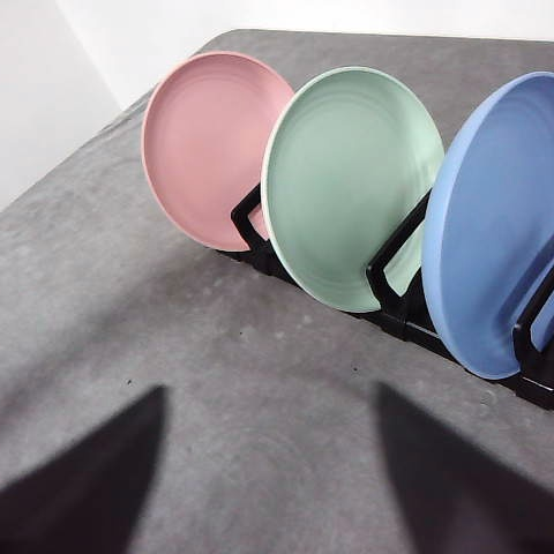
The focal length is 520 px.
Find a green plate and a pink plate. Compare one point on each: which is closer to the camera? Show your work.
Green plate: pixel (354, 155), depth ≈ 44.6 cm
Pink plate: pixel (210, 115), depth ≈ 54.6 cm
Compare the depths: 44.6 < 54.6
Answer: green plate
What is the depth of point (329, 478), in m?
0.385
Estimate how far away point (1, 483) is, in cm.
49.3
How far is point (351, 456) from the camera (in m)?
0.391
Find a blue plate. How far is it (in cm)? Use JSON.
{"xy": [514, 193], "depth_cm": 37.1}
